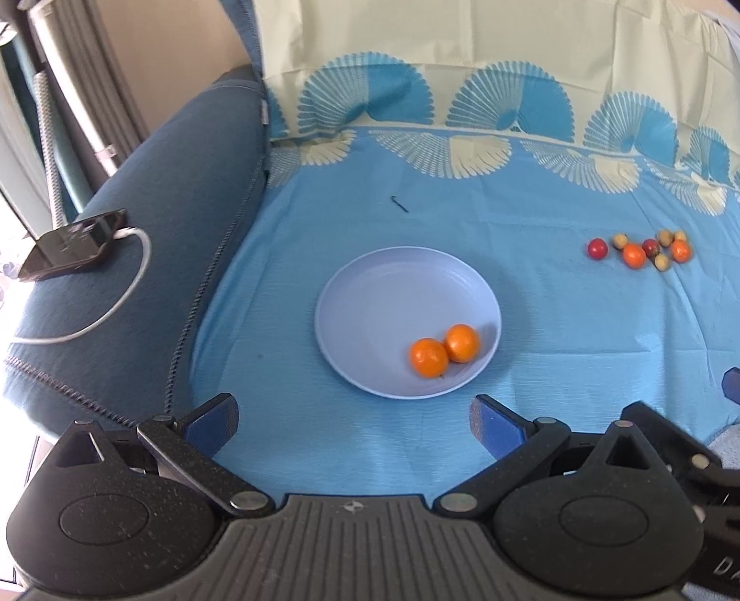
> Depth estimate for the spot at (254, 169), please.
approximately 21.5 inches
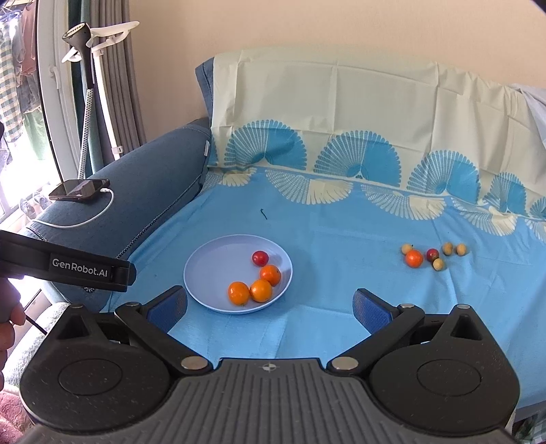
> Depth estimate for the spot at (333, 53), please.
approximately 23.6 inches
